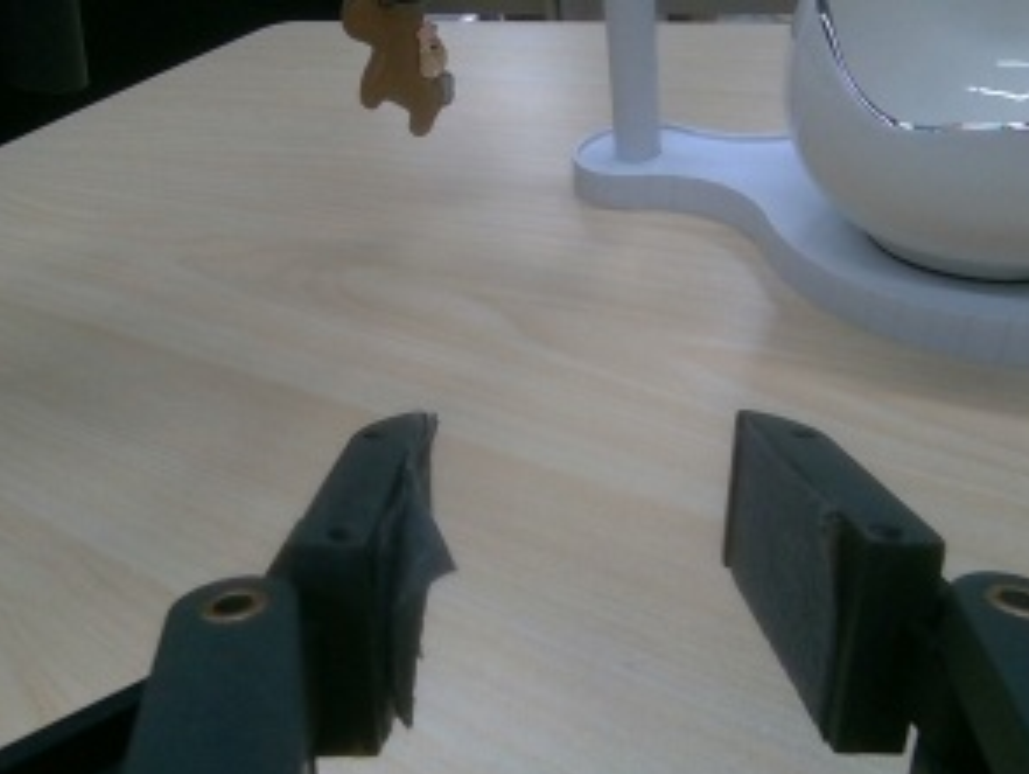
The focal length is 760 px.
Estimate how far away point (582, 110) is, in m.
0.409
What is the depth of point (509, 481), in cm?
21.6
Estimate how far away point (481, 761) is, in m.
0.158
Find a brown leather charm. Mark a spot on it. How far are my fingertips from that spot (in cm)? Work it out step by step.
Where the fingertips would meet: at (573, 464), depth ~ 11.2 cm
Brown leather charm: at (407, 78), depth ~ 27.0 cm
Ahead = object depth - fingertip depth = 27.0 - 11.2 = 15.8 cm
Right of the fingertips ~ -4.6 cm
Down from the fingertips ~ -12.8 cm
Total distance = sqrt(ahead**2 + right**2 + down**2) = sqrt(15.8**2 + (-4.6)**2 + (-12.8)**2) = 20.8 cm
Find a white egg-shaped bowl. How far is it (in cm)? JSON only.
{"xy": [1027, 131], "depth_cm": 18.4}
